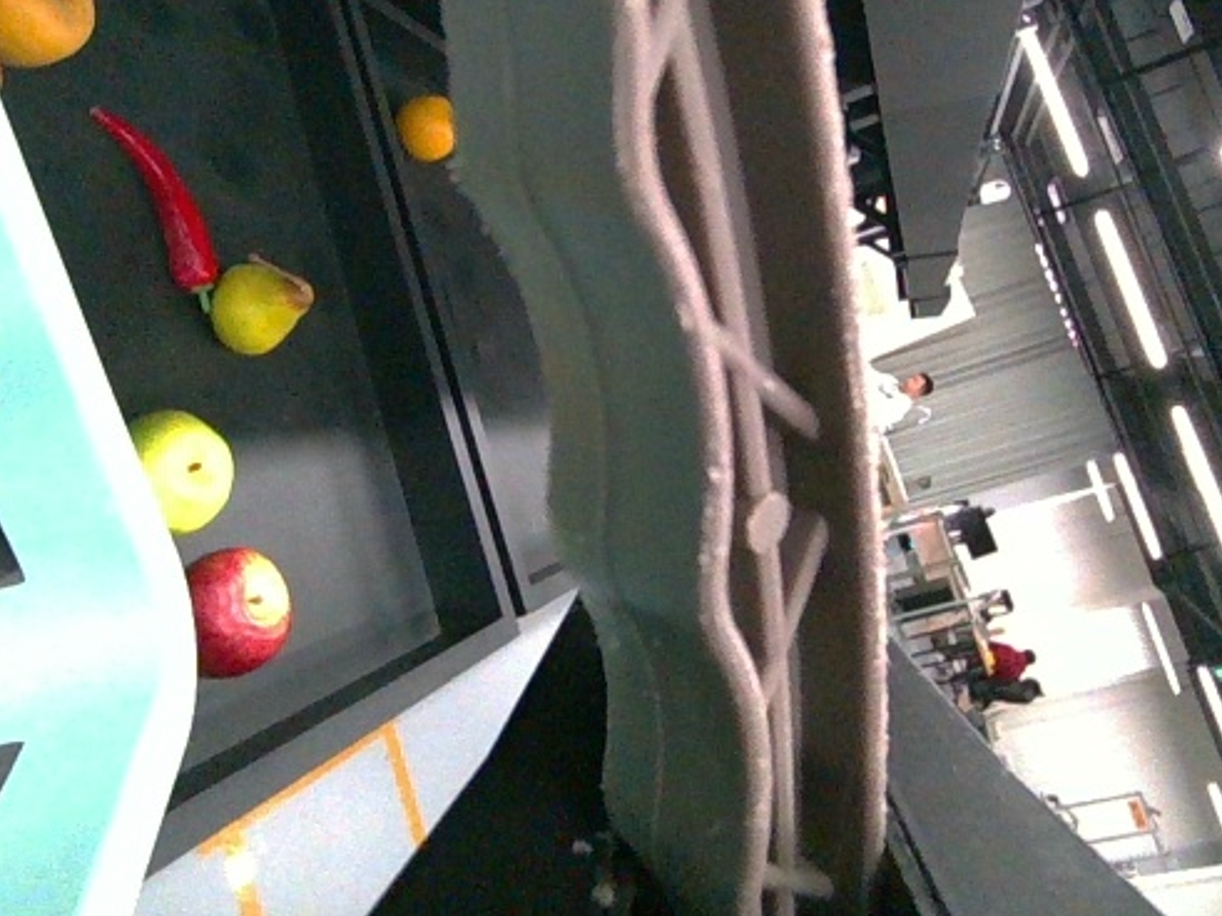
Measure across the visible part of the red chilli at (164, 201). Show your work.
Real span: about 13.7 cm
Endpoints: (123, 120), (209, 289)
Span in pixels = sqrt((209 - 123)^2 + (289 - 120)^2) = 190 px
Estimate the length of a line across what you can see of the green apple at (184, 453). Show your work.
Real span: about 7.3 cm
Endpoints: (167, 411), (211, 519)
Span in pixels = sqrt((211 - 167)^2 + (519 - 411)^2) = 117 px
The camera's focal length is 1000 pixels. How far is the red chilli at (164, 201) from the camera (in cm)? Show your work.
Distance = focal length * real span / span in pixels = 1000 * 13.7 / 190 = 72.1 cm
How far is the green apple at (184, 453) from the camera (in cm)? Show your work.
Distance = focal length * real span / span in pixels = 1000 * 7.3 / 117 = 62.4 cm
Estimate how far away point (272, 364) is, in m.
0.82
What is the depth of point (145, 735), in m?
0.21
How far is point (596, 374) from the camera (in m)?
0.07
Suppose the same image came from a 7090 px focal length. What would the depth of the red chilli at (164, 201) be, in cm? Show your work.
Distance = focal length * real span / span in pixels = 7090 * 13.7 / 190 = 511.2 cm
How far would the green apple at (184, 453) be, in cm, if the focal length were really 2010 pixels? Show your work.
Distance = focal length * real span / span in pixels = 2010 * 7.3 / 117 = 125.4 cm
